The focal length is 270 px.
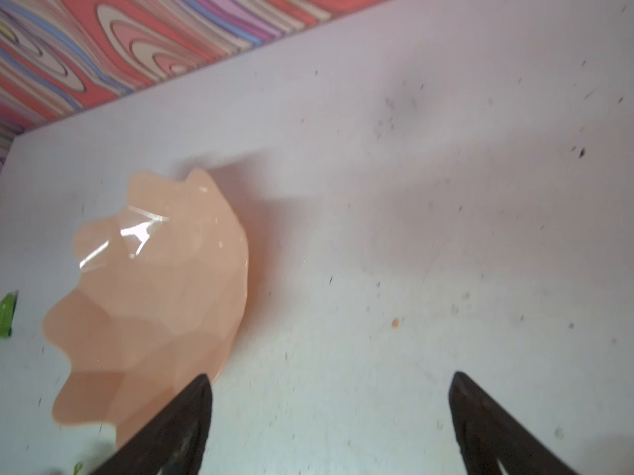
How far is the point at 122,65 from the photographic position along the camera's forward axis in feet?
1.653

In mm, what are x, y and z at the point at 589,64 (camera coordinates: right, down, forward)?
(257, -153, 239)

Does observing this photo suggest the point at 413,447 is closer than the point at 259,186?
Yes

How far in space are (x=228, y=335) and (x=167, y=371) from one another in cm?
9.4

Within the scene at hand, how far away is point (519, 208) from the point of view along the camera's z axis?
0.227 m

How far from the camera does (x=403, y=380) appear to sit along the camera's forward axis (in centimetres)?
22.3

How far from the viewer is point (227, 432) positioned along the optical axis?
26.5cm

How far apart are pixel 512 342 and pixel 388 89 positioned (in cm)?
27.5

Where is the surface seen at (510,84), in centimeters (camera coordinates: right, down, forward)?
(19.7, -14.6, 26.1)

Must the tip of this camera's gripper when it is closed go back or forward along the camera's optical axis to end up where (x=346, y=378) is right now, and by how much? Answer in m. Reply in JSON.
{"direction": "forward", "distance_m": 0.145}

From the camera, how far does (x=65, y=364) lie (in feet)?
1.225

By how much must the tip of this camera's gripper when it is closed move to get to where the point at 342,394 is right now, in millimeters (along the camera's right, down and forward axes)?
(20, 81, 143)

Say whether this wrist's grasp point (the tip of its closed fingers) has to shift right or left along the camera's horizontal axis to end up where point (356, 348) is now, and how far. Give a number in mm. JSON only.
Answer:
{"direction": "right", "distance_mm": 33}

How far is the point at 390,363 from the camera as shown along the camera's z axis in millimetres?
230

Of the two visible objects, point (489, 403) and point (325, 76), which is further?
point (325, 76)

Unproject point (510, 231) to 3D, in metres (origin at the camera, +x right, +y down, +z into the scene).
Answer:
(0.169, -0.005, 0.225)

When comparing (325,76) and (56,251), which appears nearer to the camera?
(325,76)

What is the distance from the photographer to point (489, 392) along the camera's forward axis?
7.87 inches

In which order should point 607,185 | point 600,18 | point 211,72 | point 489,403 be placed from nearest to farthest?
1. point 489,403
2. point 607,185
3. point 600,18
4. point 211,72

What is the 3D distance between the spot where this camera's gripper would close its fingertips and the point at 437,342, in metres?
0.164

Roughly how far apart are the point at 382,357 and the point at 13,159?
2.760 feet

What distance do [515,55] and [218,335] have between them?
41.0 cm

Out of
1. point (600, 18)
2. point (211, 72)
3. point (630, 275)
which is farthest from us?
point (211, 72)

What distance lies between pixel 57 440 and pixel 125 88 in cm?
55.7

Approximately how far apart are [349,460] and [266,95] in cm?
40.9

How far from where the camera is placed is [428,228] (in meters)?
0.251

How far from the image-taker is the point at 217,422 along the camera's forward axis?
27.2 cm
